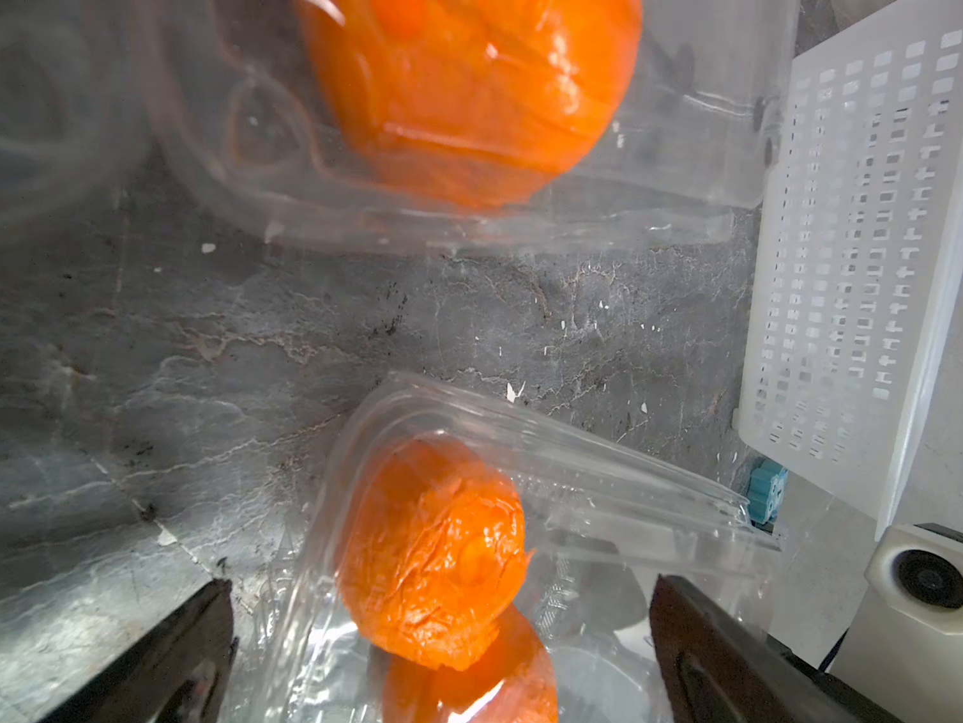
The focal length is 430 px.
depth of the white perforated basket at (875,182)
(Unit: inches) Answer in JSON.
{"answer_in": 10.3}
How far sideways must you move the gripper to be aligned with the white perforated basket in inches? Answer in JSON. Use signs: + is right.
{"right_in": 10.4}
